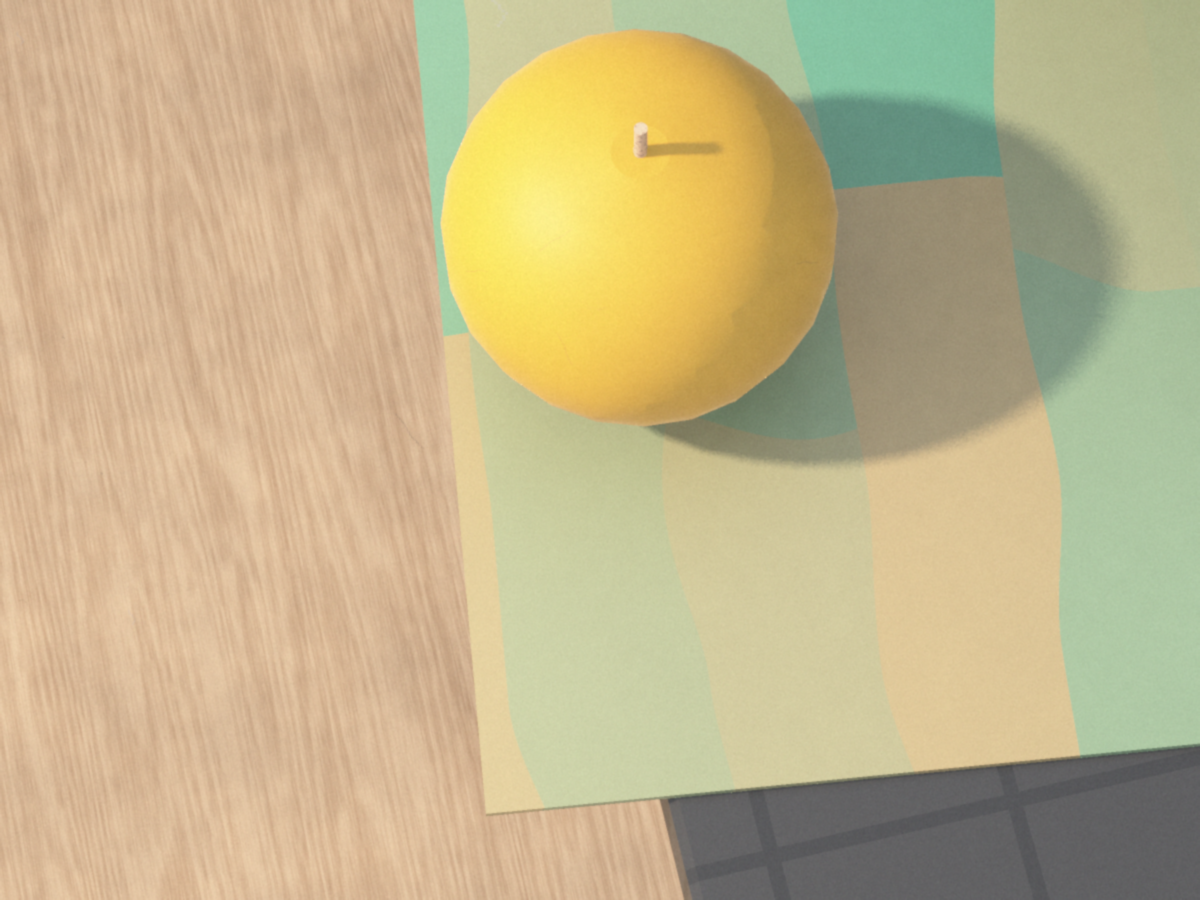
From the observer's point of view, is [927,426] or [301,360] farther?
[301,360]

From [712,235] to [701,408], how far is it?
0.040 m

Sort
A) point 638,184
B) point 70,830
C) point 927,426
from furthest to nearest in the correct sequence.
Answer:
1. point 70,830
2. point 927,426
3. point 638,184

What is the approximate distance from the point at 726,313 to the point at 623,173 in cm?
3.2

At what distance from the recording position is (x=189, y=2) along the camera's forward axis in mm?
1701

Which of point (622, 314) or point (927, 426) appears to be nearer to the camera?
point (622, 314)

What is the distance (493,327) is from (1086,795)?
0.148 meters

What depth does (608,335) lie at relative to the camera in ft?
1.995

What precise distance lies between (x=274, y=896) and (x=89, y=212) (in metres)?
0.368

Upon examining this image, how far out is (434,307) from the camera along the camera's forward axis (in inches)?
64.68

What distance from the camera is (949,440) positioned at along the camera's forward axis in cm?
66.2

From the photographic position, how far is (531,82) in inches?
24.46

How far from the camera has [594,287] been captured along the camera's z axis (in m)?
0.605

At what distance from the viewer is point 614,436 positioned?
0.663 metres

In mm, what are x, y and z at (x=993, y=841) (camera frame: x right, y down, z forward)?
(77, 76, 637)

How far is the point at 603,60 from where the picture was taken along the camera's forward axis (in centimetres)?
61.8

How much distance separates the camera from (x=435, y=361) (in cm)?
163.3

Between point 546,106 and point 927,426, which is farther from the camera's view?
point 927,426

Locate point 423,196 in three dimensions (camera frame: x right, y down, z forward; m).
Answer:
(-0.090, -0.129, 1.663)

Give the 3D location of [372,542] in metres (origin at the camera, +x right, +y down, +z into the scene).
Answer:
(-0.112, 0.045, 1.602)

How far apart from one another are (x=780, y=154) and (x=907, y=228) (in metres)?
0.070

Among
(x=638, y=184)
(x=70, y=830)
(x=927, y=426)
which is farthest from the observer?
(x=70, y=830)

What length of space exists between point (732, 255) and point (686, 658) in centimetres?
8.8
